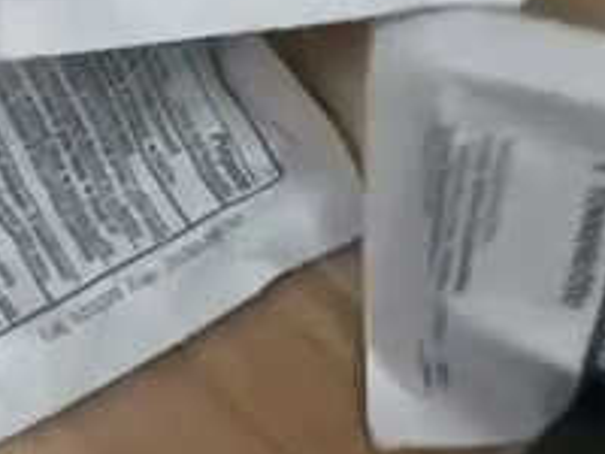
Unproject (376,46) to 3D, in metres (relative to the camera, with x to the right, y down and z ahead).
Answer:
(0.007, -0.017, 0.093)

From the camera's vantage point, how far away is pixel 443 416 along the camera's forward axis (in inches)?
3.80

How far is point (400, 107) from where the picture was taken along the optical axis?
3.66 inches

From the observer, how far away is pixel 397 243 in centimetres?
9.6

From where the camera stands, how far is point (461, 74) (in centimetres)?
8.9

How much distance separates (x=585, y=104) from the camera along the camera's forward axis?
8.5cm

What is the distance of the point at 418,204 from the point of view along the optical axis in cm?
9.5

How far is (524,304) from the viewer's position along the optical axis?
0.094 m

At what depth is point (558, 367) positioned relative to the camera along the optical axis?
0.308 feet

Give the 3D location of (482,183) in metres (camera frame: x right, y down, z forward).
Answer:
(0.017, -0.004, 0.093)

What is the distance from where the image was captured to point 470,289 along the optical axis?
0.314ft
